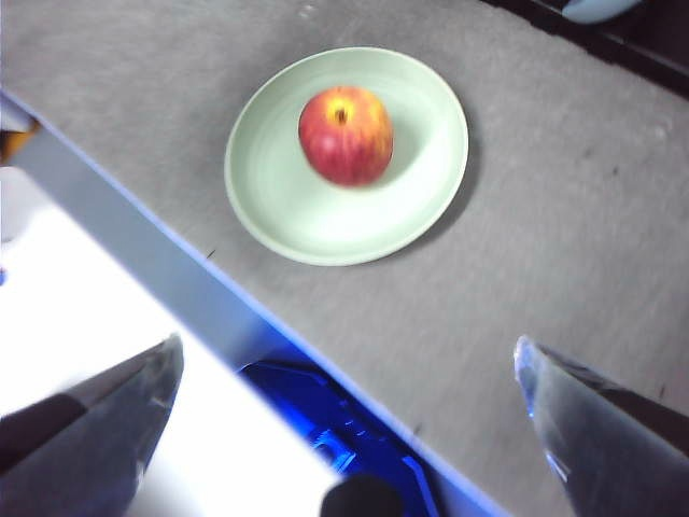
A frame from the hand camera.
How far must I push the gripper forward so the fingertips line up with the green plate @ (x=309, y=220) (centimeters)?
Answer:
27.0 cm
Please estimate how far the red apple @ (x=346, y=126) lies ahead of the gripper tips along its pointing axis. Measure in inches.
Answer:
9.4 in
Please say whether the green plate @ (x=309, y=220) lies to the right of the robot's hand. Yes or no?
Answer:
No
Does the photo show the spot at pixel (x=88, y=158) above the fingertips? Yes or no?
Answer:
Yes
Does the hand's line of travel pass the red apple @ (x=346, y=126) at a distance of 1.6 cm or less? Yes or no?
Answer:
No
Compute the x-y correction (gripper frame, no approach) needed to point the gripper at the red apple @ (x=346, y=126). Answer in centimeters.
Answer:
Left by 0.4 cm, then up by 3.4 cm
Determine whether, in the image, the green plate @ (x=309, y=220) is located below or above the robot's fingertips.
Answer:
Above
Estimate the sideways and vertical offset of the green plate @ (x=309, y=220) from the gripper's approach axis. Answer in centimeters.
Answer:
Left by 3.5 cm, then down by 4.4 cm
